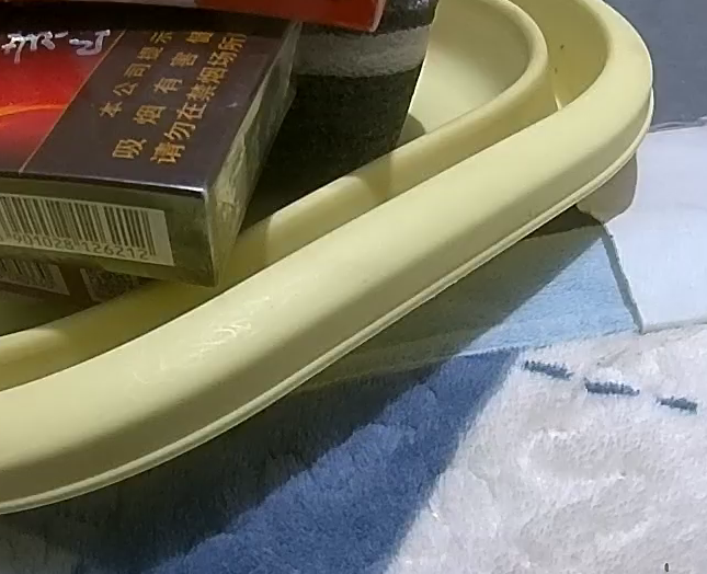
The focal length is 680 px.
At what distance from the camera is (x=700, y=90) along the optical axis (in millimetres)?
247

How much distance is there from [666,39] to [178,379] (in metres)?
0.282

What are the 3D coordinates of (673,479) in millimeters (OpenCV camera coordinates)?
(63, 37, 122)

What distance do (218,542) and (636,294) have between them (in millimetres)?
111

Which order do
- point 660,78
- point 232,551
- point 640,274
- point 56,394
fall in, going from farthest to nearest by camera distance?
1. point 660,78
2. point 640,274
3. point 232,551
4. point 56,394

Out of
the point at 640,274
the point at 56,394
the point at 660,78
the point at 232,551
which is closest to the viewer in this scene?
the point at 56,394

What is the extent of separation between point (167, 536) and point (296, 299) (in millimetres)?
55

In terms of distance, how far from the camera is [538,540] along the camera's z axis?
0.382 ft

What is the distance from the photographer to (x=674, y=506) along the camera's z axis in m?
0.118

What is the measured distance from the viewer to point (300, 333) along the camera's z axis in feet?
0.348

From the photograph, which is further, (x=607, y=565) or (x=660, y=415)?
(x=660, y=415)

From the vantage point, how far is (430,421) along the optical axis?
0.136 m

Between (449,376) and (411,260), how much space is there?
3.8 cm

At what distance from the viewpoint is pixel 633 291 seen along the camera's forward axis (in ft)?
0.515

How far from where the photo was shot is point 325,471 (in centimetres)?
13.0

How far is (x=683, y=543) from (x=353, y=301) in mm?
77

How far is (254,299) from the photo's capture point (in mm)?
105

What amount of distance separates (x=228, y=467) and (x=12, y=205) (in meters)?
0.065

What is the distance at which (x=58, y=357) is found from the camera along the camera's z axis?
119 millimetres

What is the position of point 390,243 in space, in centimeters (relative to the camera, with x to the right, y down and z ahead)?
(0.6, -0.7, 11.5)

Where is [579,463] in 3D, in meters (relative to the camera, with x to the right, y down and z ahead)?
(0.044, 0.034, 0.127)

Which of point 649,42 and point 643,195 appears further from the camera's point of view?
point 649,42
